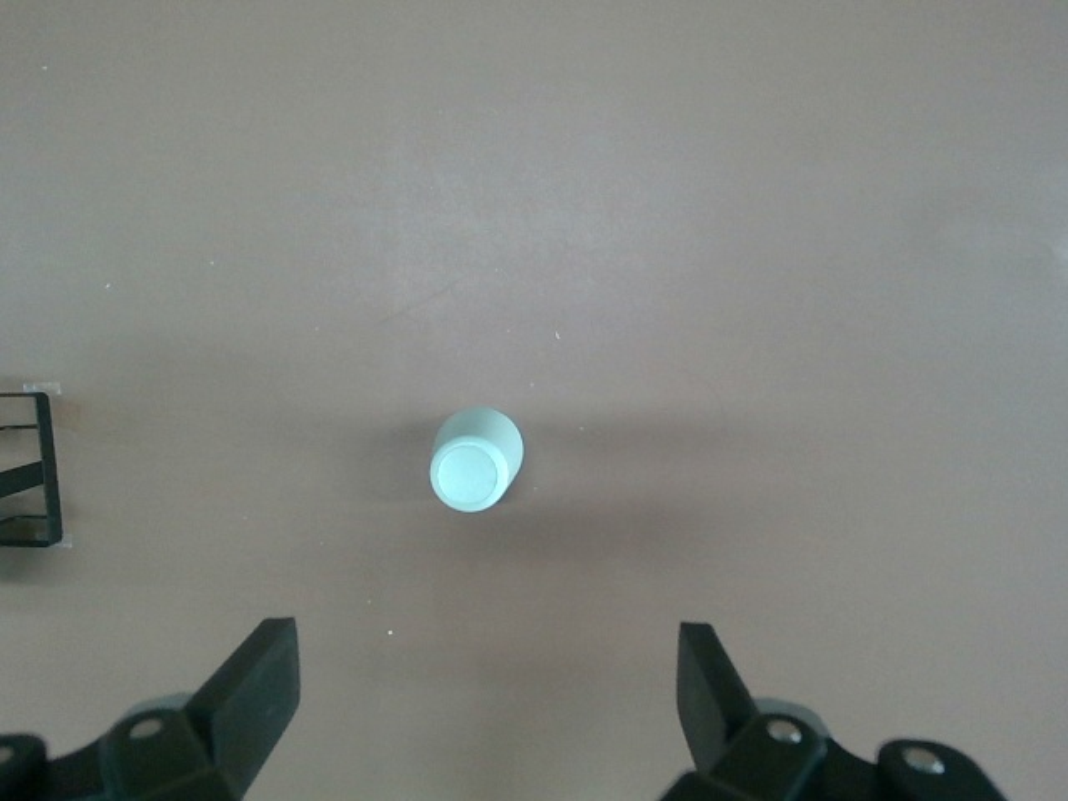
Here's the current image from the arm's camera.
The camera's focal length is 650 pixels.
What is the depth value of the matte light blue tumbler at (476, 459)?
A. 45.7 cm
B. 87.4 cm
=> A. 45.7 cm
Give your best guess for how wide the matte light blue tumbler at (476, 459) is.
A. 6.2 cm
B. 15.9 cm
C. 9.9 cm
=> A. 6.2 cm
